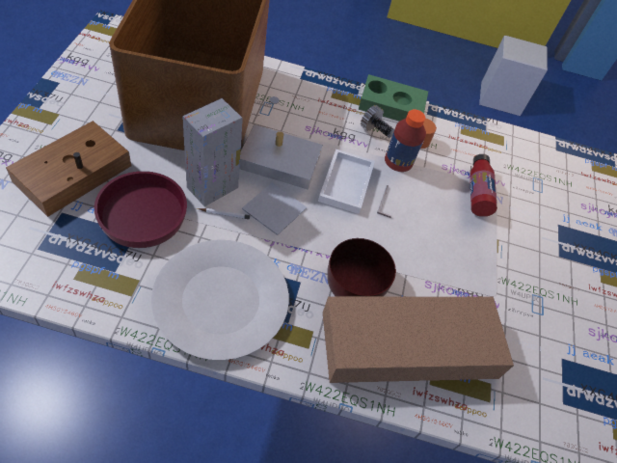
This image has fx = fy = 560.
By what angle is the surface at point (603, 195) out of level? 0 deg
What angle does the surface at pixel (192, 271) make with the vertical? 69 deg
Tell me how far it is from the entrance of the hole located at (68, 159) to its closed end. 0.5 cm
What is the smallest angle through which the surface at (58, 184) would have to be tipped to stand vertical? 90 deg
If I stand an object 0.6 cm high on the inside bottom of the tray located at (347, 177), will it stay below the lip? yes
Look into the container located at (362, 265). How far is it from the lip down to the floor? 4.0 cm
